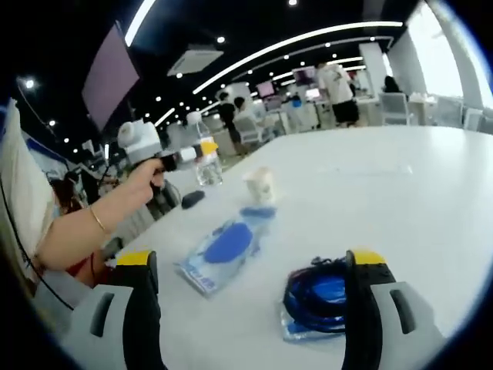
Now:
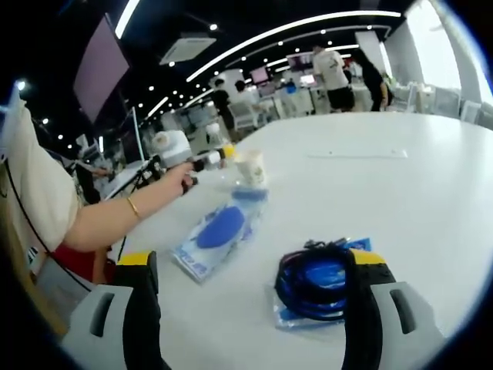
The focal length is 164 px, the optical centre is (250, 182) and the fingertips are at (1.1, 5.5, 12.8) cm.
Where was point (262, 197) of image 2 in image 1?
[270, 214]
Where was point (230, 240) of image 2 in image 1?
[238, 256]
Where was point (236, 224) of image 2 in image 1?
[244, 241]
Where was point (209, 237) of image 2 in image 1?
[216, 252]
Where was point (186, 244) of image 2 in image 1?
[194, 259]
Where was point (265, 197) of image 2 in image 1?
[273, 214]
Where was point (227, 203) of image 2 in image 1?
[235, 219]
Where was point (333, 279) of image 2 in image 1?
[340, 294]
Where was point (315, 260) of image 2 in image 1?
[322, 276]
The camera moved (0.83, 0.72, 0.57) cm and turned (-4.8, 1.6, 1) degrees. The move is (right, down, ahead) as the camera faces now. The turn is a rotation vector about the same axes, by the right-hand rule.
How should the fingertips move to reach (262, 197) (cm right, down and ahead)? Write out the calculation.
Match in image 1: (270, 214)
Lens distortion: small
Corrected for the turn = (270, 214) rotated by (4.8, -1.6, -1) degrees = (266, 200)
Parallax in x = 266 - 262 = 4 px, too small to triangulate
Depth by eye ≈ 33.2 cm
Right of the camera = (x - centre x) × depth / focal length = (262 - 250) × 33.2 / 164 = 2.4 cm
Down from the camera = (y - centre y) × depth / focal length = (197 - 182) × 33.2 / 164 = 3.0 cm
From the fingertips = (right, down, depth) - fingertips = (2.4, 3.0, 33.2) - (1.1, 5.5, 12.8) = (1.3, -2.5, 20.4) cm
Would the fingertips close on that exact spot? no
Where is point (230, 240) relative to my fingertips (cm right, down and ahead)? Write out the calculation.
Match in image 1: (238, 256)
Lens distortion: small
Corrected for the turn = (238, 256) rotated by (4.8, -1.6, -1) degrees = (235, 240)
Parallax in x = 235 - 230 = 5 px, too small to triangulate
Depth by eye ≈ 26.8 cm
Right of the camera ≈ -3.3 cm
Down from the camera ≈ 10.1 cm
From the fingertips = (right, down, depth) - fingertips = (-3.3, 10.1, 26.8) - (1.1, 5.5, 12.8) = (-4.4, 4.6, 14.0) cm
Would the fingertips close on that exact spot? no
